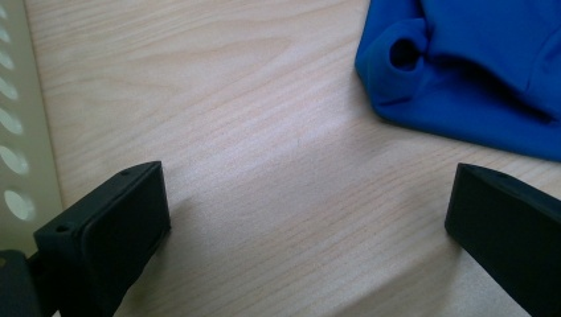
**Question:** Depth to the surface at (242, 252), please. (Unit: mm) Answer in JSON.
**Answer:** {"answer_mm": 92}

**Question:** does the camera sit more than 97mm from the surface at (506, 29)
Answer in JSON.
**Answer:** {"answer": true}

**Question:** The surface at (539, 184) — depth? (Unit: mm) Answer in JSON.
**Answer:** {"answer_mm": 101}

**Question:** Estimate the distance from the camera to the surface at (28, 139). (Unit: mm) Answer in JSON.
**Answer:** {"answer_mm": 99}

